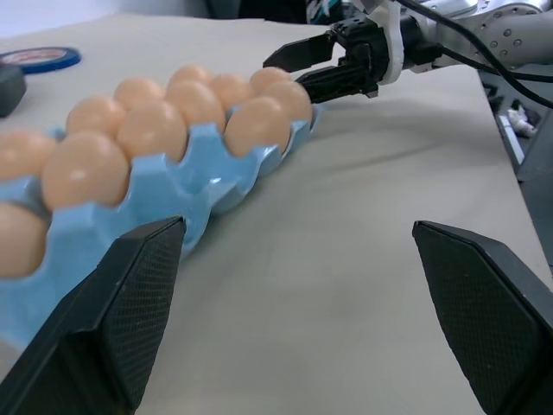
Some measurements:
- depth at pixel (297, 361): 5.0 inches
- pixel (197, 109) camera distance: 8.3 inches
- pixel (314, 60) camera depth: 13.8 inches
